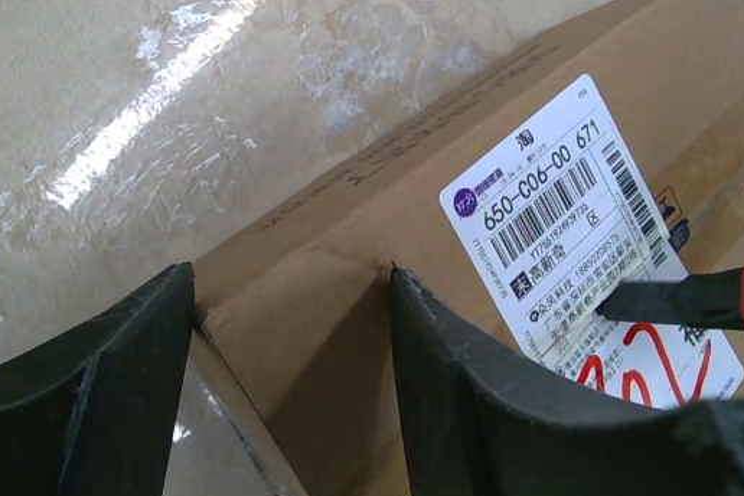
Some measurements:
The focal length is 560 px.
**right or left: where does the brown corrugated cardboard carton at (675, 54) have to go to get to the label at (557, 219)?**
left

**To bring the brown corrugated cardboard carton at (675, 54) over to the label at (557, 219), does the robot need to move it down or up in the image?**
down

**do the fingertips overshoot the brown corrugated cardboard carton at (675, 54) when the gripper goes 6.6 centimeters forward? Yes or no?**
no

